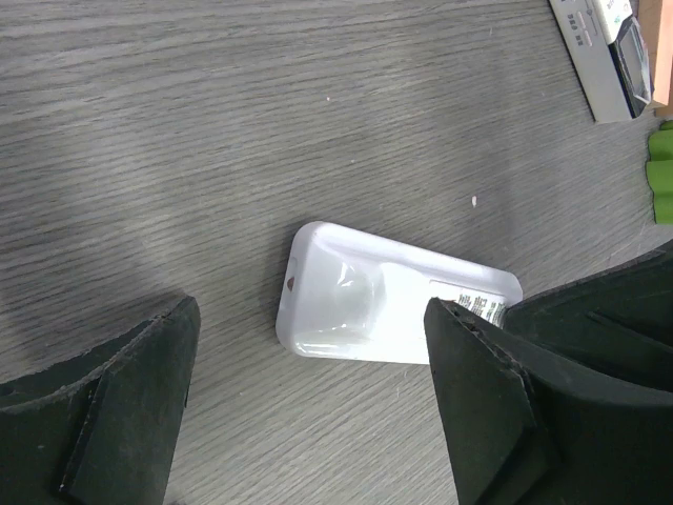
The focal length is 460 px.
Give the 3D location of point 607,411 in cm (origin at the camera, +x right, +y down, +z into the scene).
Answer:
(3.5, 2.1, 6.0)

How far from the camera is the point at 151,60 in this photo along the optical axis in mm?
138

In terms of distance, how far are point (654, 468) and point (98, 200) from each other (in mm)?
141

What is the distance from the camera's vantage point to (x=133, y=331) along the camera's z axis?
0.363 ft

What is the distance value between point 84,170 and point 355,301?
0.321 feet

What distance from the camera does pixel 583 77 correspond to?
0.884ft

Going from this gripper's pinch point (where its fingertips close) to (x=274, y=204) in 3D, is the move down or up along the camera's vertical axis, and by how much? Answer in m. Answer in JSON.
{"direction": "up", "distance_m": 0.036}

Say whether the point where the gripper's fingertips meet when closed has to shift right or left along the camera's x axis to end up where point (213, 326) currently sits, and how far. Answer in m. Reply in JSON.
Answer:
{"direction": "left", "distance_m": 0.037}

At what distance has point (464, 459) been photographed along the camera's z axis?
11.4 cm

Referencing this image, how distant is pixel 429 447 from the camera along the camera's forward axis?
8.91 inches

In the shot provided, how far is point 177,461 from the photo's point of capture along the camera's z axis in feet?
0.503

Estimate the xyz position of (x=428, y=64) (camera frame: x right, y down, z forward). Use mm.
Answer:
(41, -84, 203)

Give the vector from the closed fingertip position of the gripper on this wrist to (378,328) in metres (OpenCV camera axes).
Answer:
(0.022, 0.010, 0.025)

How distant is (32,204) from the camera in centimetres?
12.4

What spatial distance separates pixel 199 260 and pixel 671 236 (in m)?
0.388

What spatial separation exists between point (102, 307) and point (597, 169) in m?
0.298

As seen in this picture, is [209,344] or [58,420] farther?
[209,344]

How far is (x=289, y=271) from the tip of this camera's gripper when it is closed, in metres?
0.022

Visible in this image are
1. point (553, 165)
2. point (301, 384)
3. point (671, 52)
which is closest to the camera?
point (301, 384)

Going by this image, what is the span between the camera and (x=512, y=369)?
0.088 metres

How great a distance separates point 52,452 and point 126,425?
0.085 ft

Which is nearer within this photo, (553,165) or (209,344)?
(209,344)

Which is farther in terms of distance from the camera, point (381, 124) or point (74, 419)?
point (381, 124)

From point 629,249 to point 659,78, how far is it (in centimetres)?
11.7

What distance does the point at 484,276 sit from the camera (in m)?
0.209

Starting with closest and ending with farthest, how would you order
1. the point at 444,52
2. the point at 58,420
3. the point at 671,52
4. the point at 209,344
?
the point at 58,420
the point at 209,344
the point at 444,52
the point at 671,52

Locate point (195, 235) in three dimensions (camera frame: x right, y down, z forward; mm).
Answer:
(-47, -6, 150)
